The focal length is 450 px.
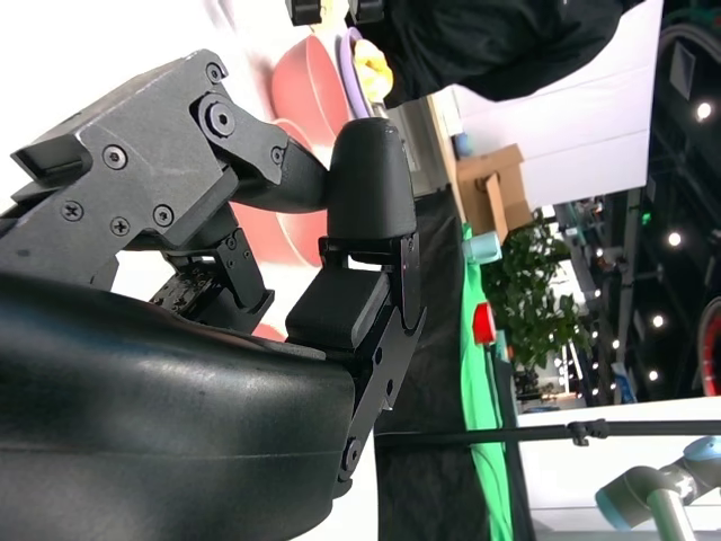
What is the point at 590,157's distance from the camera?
2244 millimetres

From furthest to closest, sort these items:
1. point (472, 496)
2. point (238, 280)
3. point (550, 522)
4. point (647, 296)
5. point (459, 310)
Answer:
point (647, 296), point (550, 522), point (459, 310), point (472, 496), point (238, 280)

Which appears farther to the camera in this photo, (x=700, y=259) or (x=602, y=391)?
(x=602, y=391)

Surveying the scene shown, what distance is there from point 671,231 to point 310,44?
475.4 cm

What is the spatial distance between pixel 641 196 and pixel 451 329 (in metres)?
4.290

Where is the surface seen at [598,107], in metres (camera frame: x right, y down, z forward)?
(1.107, -0.778, 2.071)

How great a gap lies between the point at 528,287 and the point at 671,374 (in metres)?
2.091

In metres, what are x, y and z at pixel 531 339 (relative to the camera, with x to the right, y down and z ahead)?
(1.310, 0.522, 3.465)

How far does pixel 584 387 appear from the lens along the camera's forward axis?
475.9cm

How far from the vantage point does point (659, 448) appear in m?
1.669

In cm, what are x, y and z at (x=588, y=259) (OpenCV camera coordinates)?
(248.7, -14.6, 488.5)

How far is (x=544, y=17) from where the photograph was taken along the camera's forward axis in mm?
1153

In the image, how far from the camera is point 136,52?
0.292 metres

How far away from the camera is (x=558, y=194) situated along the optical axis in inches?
93.84

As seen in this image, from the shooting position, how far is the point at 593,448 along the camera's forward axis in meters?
1.708

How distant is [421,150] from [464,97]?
13.52 inches

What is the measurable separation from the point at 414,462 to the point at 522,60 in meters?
1.114

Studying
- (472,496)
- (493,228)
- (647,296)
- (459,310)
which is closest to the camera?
(472,496)

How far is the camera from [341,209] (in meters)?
0.126

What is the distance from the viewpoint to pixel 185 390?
62 mm

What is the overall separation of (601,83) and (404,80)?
1.239 meters

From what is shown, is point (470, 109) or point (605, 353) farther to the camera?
point (605, 353)

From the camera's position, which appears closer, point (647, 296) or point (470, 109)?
point (470, 109)
